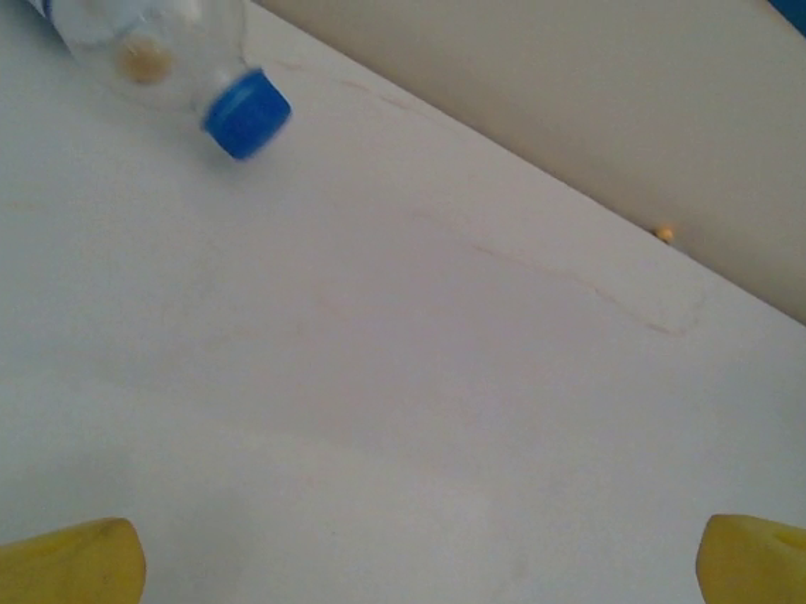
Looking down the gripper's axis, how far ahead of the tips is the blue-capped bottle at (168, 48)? 14.5 centimeters
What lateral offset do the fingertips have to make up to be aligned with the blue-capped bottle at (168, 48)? 8.5 centimeters left
